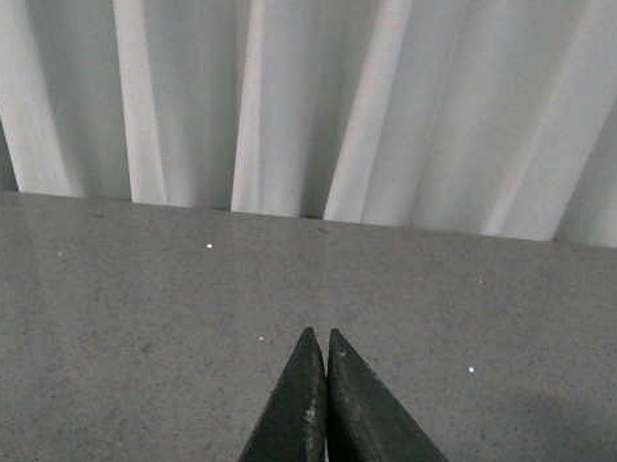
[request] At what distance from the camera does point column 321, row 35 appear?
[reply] 546 millimeters.
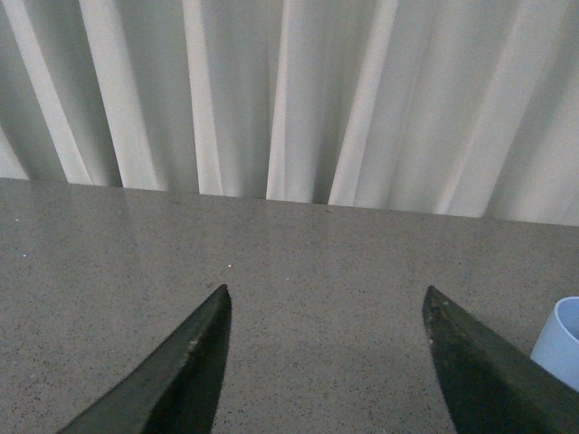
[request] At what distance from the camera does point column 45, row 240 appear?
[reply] 569 millimeters.
